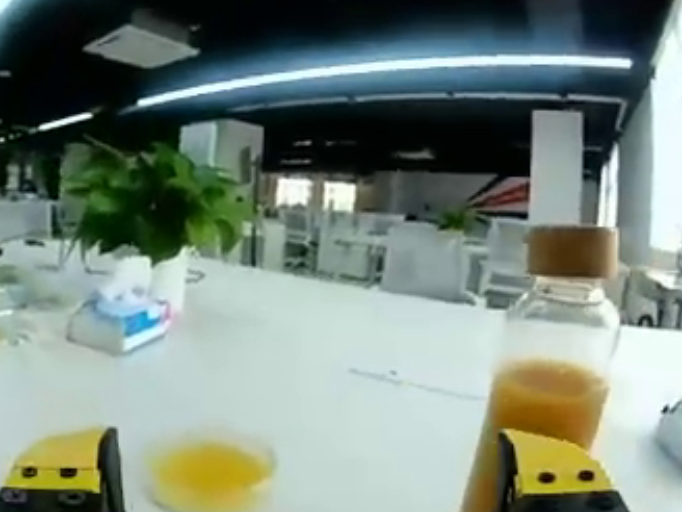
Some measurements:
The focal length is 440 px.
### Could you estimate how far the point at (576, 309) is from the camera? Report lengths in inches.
About 7.6 in.

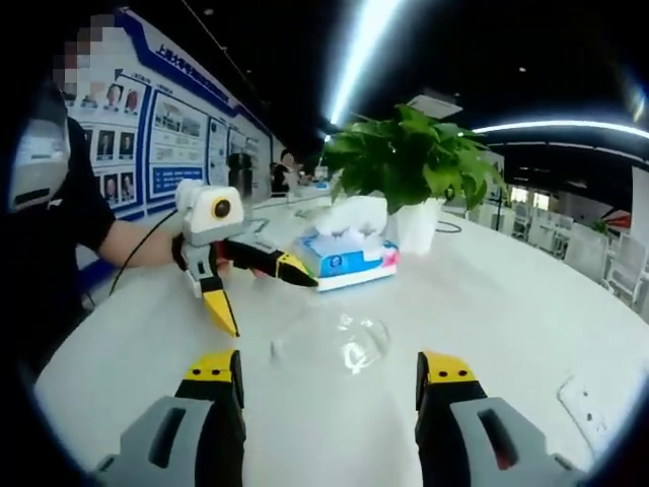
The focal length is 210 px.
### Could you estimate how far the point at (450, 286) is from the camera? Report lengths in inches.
About 12.1 in.

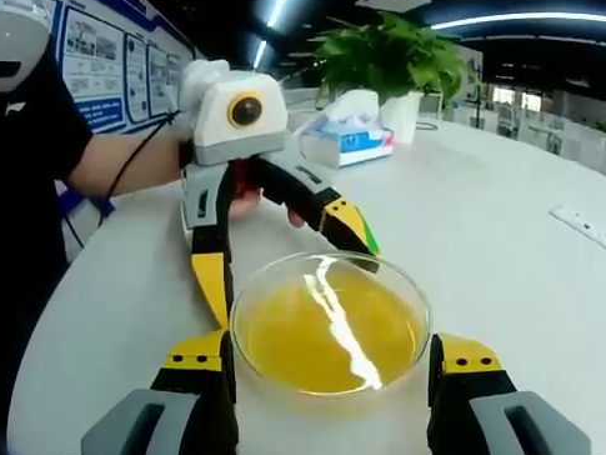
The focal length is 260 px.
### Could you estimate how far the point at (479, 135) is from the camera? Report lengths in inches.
About 28.9 in.

